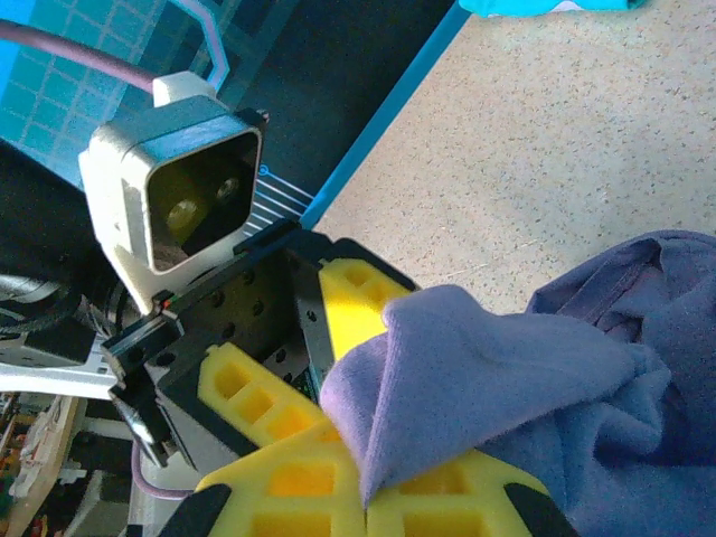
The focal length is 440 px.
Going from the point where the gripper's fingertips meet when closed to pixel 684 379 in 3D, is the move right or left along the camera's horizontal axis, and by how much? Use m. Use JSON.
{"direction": "right", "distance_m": 0.157}

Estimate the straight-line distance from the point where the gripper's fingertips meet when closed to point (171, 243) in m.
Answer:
0.089

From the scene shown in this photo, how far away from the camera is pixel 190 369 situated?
131 millimetres

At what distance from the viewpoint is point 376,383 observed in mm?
77

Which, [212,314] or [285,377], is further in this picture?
[285,377]

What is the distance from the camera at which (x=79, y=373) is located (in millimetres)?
390

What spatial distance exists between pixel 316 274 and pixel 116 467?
2.289 meters

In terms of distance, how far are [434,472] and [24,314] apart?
0.192m

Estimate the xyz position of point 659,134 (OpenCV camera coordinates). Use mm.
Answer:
(210, -97, 303)

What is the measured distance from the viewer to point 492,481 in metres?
0.063

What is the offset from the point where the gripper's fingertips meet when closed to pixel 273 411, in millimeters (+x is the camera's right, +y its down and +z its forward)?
(-26, 5, 33)

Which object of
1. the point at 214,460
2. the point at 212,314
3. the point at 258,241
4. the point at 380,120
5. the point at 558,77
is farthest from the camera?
the point at 380,120

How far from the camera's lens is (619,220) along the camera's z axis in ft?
0.996

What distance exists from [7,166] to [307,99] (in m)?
0.510

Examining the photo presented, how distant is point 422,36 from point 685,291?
20.66 inches

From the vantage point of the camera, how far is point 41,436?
1.790 metres

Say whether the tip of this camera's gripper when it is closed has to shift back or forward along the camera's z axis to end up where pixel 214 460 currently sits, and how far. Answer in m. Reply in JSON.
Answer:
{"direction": "forward", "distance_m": 0.031}

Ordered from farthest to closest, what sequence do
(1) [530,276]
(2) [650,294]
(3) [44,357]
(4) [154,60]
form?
(4) [154,60]
(1) [530,276]
(2) [650,294]
(3) [44,357]

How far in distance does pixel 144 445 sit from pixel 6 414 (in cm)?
266.2

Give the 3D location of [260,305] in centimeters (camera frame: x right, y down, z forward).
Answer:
(-4.1, 1.4, 18.0)

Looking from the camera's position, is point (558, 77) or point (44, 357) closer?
point (44, 357)

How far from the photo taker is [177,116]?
0.124 meters

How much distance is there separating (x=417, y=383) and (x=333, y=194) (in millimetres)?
614

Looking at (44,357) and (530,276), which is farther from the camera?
(530,276)

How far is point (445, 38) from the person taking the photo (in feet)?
1.893

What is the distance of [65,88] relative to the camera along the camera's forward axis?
537 mm

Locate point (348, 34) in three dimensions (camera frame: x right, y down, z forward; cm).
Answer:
(-1.5, -32.4, 59.0)
